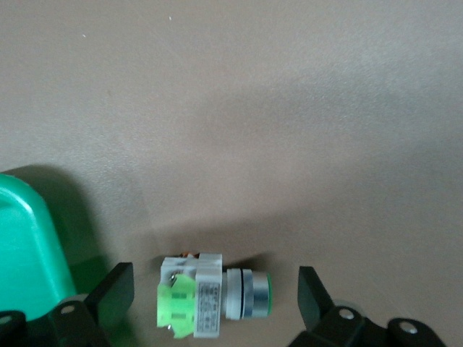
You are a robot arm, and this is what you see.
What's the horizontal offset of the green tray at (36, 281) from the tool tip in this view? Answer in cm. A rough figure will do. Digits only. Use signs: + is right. -11
